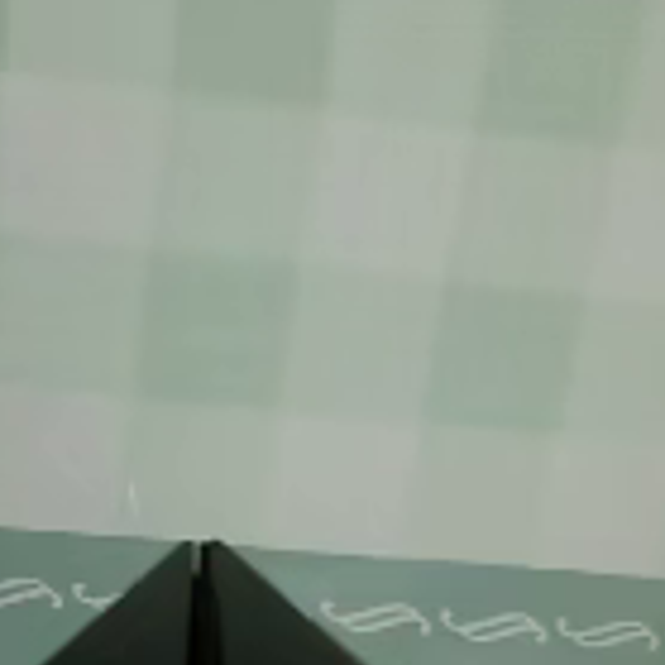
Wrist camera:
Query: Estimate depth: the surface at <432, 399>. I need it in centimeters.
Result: roughly 31.8 cm
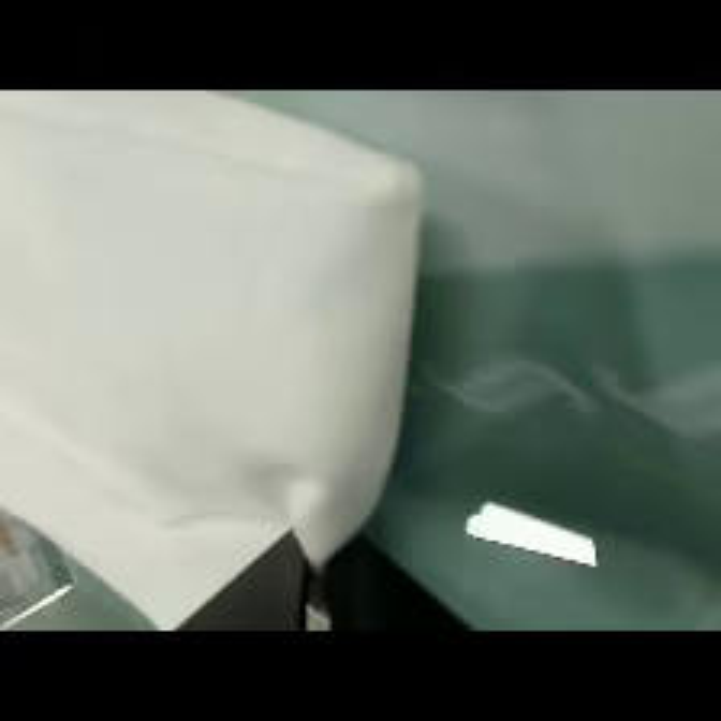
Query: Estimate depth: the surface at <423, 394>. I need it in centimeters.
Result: roughly 15.7 cm
